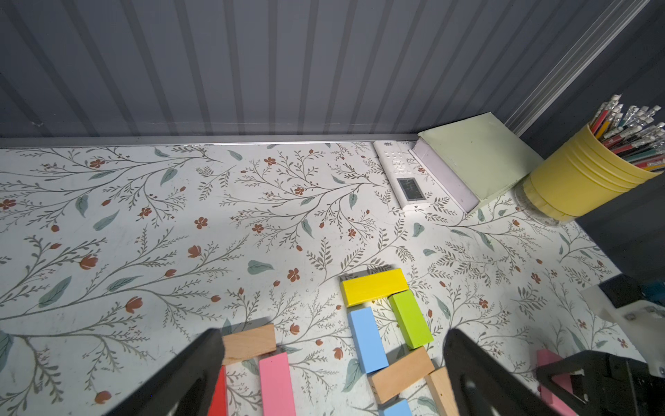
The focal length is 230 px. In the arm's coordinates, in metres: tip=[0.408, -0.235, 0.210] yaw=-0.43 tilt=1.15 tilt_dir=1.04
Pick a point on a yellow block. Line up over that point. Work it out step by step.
Yellow block: pixel (374, 292)
Spot straight below the gripper: (290, 378)
Gap right in the picture ~ 0.098 m
Gap up in the picture ~ 0.088 m
Picture right, in the arm's axes = (cos(yaw), sin(yaw)) = (cos(-0.43), sin(-0.43)) = (0.909, -0.417)
Picture up, in the arm's axes = (-sin(yaw), cos(yaw)) = (0.417, 0.909)
Move = gap right * picture right + gap up * picture up = 0.098 * (0.909, -0.417) + 0.088 * (0.417, 0.909) = (0.126, 0.039) m
Goal = tip + move = (0.408, -0.235) + (0.126, 0.039) = (0.534, -0.196) m
Length of the move = sqrt(0.126**2 + 0.039**2) = 0.132 m
Lined up before moving (within 0.02 m)? 0.132 >= 0.02, so no
